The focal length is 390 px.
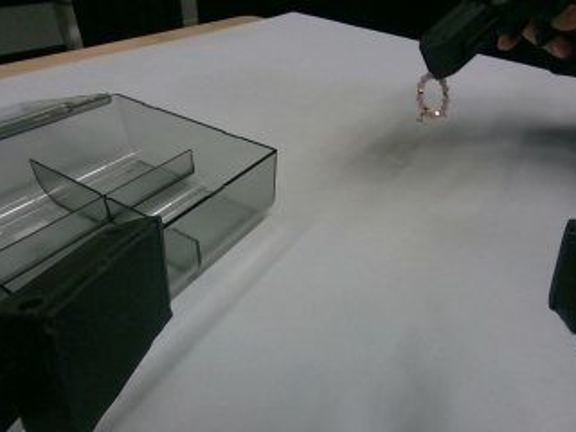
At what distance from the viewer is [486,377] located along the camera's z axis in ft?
0.52

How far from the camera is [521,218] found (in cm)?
24.5

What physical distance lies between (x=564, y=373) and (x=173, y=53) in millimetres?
477

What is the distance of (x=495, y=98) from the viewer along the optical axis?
41.5cm

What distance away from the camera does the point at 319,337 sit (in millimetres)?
171

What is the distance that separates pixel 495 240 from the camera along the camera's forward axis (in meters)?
0.23

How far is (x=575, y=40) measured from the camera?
252 mm

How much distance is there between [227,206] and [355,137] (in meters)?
0.17

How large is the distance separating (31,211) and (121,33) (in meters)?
0.96

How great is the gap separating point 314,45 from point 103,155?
36.3cm

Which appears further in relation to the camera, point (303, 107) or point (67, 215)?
point (303, 107)

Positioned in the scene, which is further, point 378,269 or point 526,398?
point 378,269

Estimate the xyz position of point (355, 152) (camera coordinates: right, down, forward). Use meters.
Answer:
(0.054, -0.050, 0.304)

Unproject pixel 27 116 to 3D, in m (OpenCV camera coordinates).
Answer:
(-0.140, -0.054, 0.223)

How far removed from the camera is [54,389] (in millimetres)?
58

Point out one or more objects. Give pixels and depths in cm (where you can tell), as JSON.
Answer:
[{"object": "box", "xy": [121, 189], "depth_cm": 23.5}, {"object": "small pink bead ring", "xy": [431, 98]}]

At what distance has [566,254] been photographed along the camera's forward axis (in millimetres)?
72

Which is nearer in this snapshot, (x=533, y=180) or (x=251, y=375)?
(x=251, y=375)
